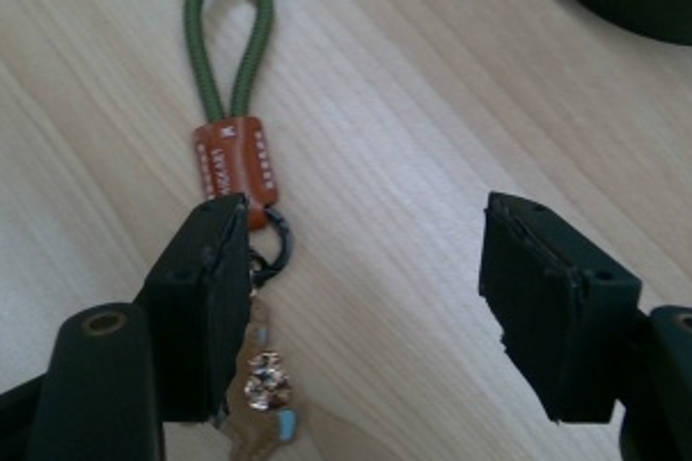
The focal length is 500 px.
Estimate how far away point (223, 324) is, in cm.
7.8
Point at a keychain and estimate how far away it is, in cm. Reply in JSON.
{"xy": [260, 420], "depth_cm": 16.8}
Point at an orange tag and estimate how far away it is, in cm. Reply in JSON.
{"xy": [230, 138], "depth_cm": 17.5}
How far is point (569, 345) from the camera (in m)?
0.070
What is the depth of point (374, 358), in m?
0.175
